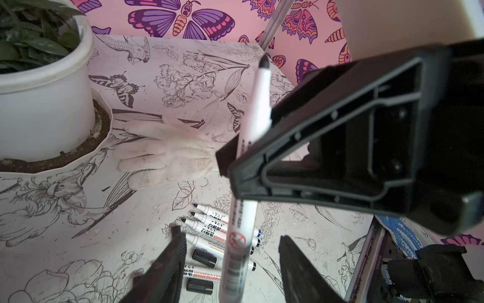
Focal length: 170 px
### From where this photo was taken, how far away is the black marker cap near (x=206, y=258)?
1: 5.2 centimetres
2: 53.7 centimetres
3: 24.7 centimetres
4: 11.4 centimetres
3

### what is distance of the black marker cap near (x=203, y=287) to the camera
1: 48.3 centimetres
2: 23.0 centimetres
2

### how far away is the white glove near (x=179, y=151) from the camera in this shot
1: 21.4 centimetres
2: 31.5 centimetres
2

